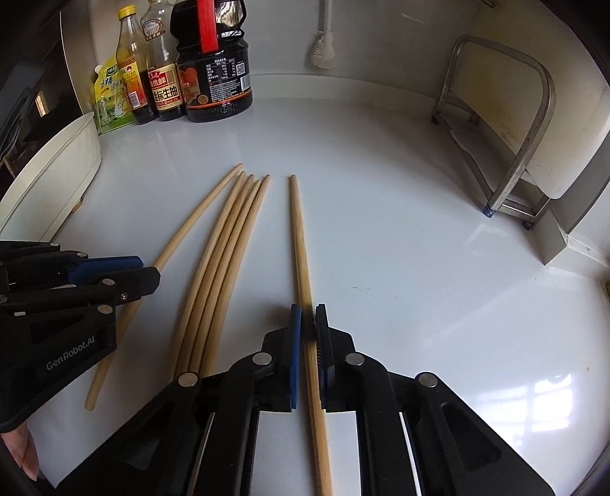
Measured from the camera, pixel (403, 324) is 5.0 in away.
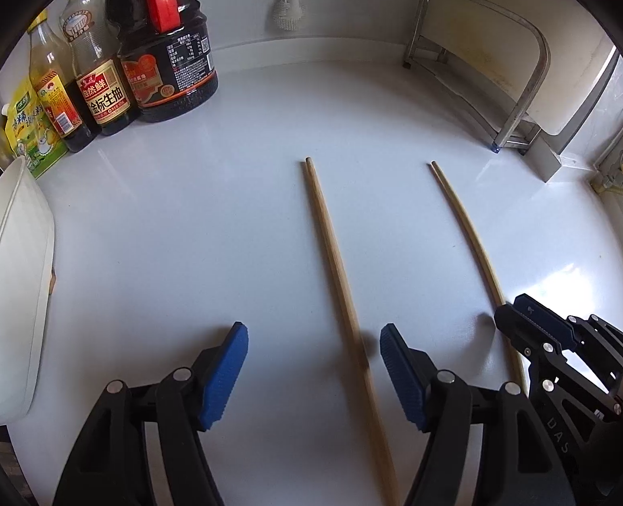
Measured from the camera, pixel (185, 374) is 2.8 in away.
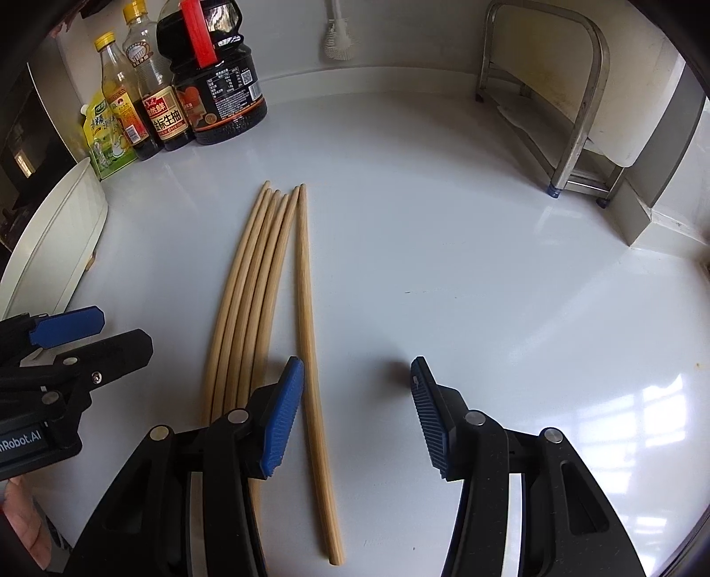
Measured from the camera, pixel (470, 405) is 4.5 in away.
